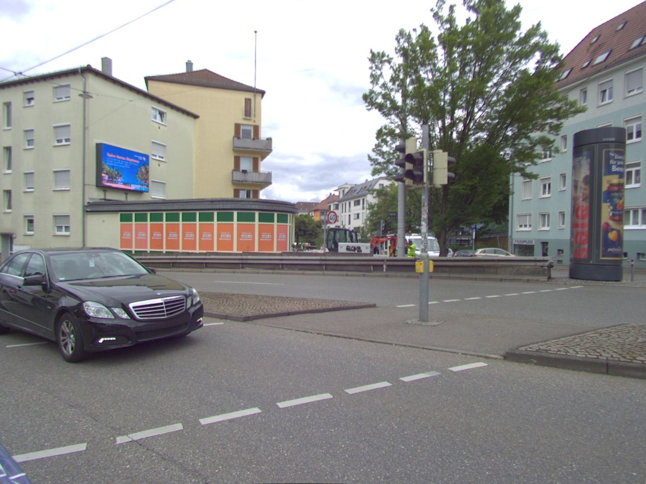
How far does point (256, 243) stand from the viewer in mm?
21856

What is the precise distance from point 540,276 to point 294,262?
9.31 metres

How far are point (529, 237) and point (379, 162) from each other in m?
26.9

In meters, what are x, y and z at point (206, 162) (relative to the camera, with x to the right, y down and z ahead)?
(-10.35, -6.85, 35.20)

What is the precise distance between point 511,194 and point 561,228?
23307mm

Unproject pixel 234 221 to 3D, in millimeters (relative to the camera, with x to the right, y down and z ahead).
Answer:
(-4809, -1090, 21584)

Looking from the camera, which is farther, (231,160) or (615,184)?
(231,160)

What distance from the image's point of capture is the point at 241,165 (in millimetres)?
36743

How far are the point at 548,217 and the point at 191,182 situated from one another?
1278 inches

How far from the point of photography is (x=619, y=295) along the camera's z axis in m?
10.5

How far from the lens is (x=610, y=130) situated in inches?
517

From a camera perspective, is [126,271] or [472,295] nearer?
[126,271]

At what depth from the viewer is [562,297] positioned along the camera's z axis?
10448 millimetres

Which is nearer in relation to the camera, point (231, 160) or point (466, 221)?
point (466, 221)

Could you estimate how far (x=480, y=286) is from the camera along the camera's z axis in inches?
493

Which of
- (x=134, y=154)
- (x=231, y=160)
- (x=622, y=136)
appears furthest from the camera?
(x=231, y=160)

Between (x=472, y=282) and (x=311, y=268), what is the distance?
6.66 meters

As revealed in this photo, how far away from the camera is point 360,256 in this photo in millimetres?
16559

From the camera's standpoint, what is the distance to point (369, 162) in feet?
63.5

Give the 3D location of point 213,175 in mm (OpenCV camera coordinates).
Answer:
(-9730, -5793, 35417)

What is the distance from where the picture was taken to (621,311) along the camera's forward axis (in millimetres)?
8336

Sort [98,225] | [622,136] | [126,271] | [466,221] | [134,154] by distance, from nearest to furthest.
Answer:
[126,271] → [622,136] → [466,221] → [98,225] → [134,154]

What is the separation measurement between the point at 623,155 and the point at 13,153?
114 ft
